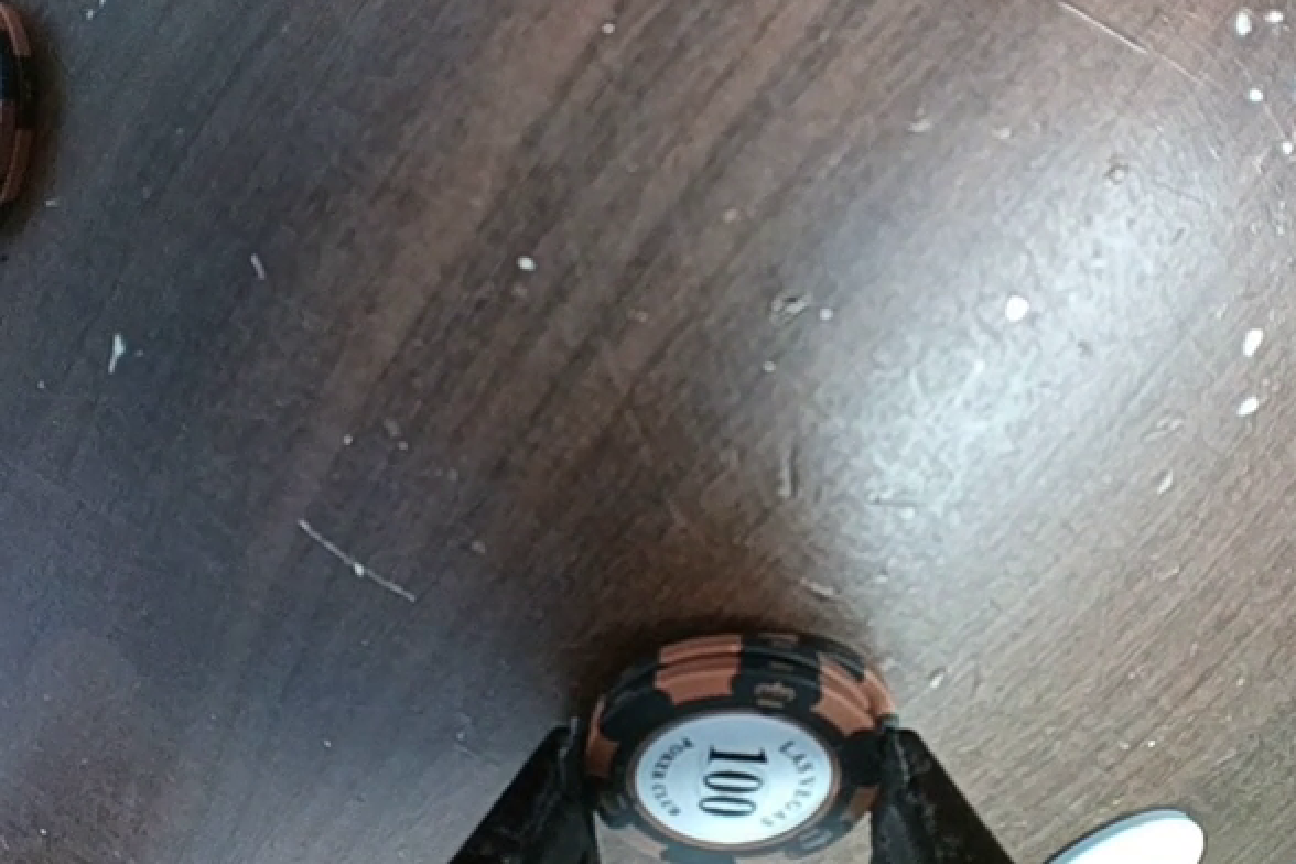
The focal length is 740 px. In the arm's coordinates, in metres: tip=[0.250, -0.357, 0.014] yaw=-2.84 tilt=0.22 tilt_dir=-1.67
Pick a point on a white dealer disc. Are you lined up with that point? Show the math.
White dealer disc: at (1149, 851)
Going straight down, the gripper lands at: (732, 768)
Offset right in the picture ≈ 0.087 m
Offset up in the picture ≈ -0.047 m
Picture right, in the arm's axes = (cos(yaw), sin(yaw)) = (cos(-2.84), sin(-2.84)) = (-0.955, -0.297)
Picture up, in the arm's axes = (-sin(yaw), cos(yaw)) = (0.297, -0.955)
Move = offset right · picture right + offset up · picture up = 0.087 · (-0.955, -0.297) + (-0.047) · (0.297, -0.955) = (-0.097, 0.019) m
Target = tip + move = (0.250, -0.357) + (-0.097, 0.019) = (0.153, -0.338) m
Length of the move = √((-0.097)² + 0.019²) = 0.099 m
Lined up (within 0.02 m)? 0.099 ≥ 0.02, so no
